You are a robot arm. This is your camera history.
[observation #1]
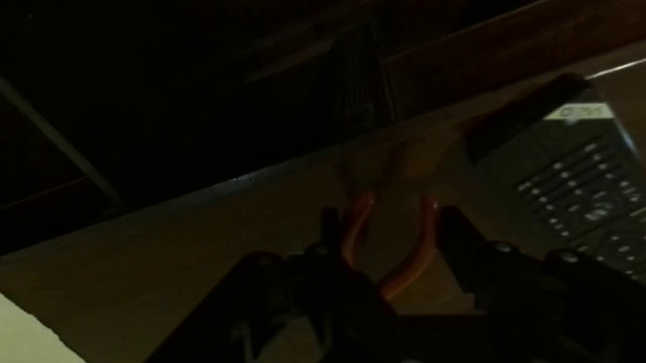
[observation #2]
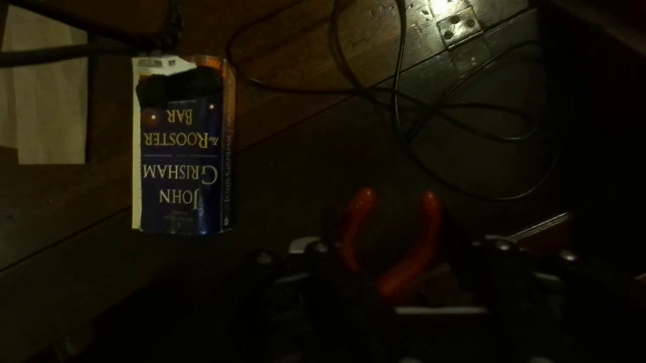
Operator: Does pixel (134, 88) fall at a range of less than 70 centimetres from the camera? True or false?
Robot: true
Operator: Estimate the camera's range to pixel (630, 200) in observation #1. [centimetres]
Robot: ~17.9 centimetres
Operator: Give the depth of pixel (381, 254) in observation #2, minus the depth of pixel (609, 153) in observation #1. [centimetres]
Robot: 27.5 centimetres
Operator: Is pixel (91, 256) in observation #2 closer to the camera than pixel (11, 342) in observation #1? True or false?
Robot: false
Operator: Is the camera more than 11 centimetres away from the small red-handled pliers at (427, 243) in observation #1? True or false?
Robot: true
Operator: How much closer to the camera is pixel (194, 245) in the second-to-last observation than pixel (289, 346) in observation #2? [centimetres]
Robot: 21.1 centimetres
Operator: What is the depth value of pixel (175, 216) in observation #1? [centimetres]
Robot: ~22.6 centimetres
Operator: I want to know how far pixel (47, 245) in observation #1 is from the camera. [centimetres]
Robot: ~24.3 centimetres
